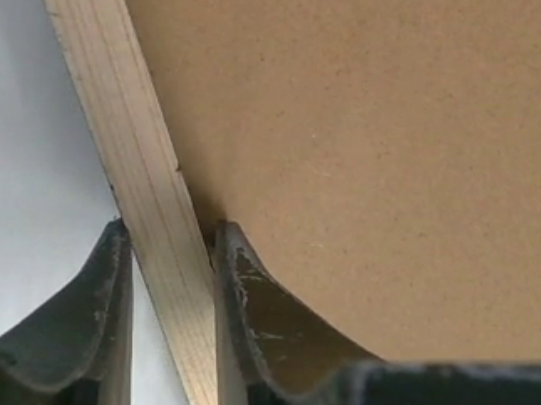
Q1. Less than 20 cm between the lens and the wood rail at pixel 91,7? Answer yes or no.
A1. yes

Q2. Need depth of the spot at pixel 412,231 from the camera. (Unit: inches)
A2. Maybe 6.1 in.

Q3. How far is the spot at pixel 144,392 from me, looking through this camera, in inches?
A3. 6.4 in from the camera.

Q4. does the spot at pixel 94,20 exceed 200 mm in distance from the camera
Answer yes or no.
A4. no

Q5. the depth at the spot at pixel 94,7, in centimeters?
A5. Approximately 11.8 cm.

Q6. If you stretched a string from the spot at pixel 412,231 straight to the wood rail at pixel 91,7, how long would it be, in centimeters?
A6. ~8.9 cm

